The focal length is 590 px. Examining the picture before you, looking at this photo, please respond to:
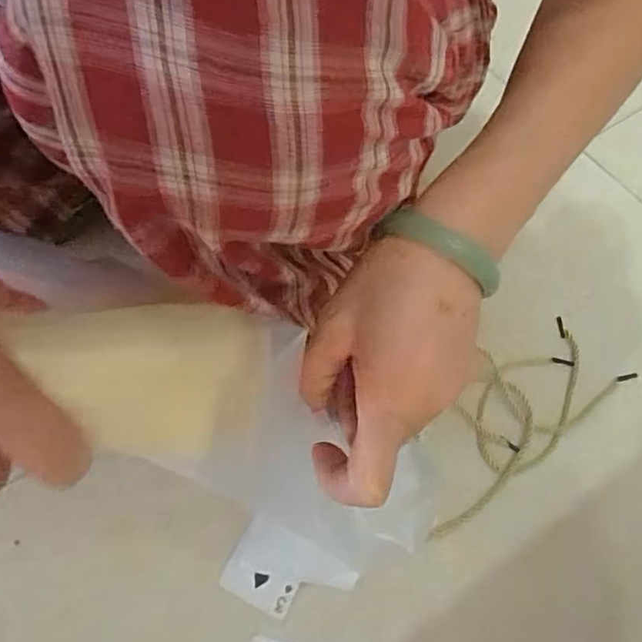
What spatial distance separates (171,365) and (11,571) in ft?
1.127

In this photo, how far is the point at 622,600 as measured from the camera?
0.443 meters

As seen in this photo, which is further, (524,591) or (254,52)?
(524,591)

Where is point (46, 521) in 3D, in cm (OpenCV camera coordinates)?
(-20.9, 15.1, 51.6)

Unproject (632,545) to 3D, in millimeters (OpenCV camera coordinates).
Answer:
(242, 170, 456)

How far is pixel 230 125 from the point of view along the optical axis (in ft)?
0.503

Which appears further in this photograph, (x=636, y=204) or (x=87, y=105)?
(x=636, y=204)

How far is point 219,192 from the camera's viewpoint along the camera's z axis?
172 mm

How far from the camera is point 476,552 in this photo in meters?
0.461

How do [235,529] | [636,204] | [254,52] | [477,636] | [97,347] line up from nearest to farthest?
[254,52] < [97,347] < [477,636] < [235,529] < [636,204]

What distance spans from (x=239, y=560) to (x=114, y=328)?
285 millimetres

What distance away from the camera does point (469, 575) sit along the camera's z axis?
0.456m

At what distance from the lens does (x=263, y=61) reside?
0.477 ft

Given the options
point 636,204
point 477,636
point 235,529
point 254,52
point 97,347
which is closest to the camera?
point 254,52

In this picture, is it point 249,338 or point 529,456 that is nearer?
point 249,338

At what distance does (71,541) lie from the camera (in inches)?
20.05

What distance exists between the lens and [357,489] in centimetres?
24.8

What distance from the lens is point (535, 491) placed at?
18.69 inches

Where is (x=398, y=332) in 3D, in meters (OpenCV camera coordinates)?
(0.035, 0.003, 0.255)

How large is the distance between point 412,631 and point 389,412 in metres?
0.268

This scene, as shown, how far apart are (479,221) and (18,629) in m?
0.457

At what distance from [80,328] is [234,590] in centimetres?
29.9

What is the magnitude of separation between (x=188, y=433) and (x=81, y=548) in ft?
0.977
